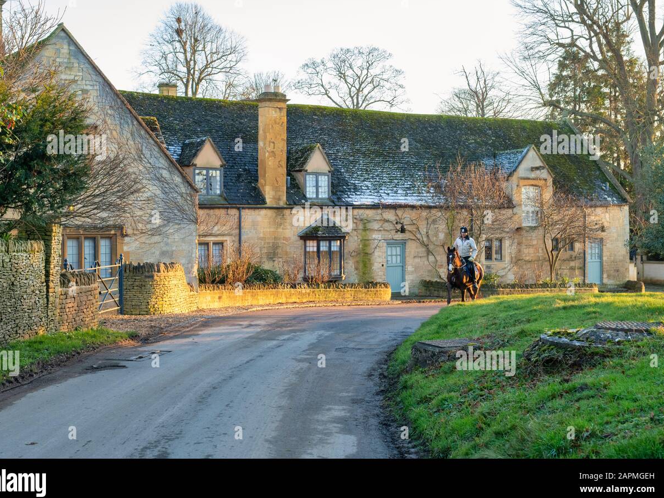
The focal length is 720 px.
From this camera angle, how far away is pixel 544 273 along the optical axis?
128 ft

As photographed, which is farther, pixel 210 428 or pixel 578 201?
pixel 578 201

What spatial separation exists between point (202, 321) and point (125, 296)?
3.03m

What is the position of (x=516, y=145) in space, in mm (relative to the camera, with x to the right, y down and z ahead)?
(10810, -6073, 42196)

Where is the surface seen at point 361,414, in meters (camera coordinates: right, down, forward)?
(0.42, 2.37, 10.32)

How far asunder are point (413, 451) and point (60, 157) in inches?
441

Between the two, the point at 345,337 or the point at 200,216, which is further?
the point at 200,216

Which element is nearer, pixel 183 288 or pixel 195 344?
pixel 195 344

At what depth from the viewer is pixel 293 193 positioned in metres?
33.9

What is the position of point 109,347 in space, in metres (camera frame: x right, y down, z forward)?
(-5.11, 2.25, 16.44)

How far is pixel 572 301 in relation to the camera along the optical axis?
52.4ft

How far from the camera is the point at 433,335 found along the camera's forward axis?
15.0 m

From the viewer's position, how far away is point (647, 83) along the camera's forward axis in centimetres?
4155

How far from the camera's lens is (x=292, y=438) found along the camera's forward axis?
873 centimetres

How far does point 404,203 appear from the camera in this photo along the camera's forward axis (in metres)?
35.5

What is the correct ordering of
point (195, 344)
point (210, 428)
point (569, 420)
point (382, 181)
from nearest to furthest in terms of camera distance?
1. point (569, 420)
2. point (210, 428)
3. point (195, 344)
4. point (382, 181)

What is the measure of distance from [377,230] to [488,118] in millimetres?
13632

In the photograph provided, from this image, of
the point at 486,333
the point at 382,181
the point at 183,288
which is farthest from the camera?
the point at 382,181

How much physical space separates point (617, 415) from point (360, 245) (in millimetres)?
27947

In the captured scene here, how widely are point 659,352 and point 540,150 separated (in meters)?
36.1

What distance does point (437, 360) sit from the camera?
11.9 m

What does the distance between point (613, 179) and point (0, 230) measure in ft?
118

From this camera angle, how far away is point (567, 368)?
361 inches
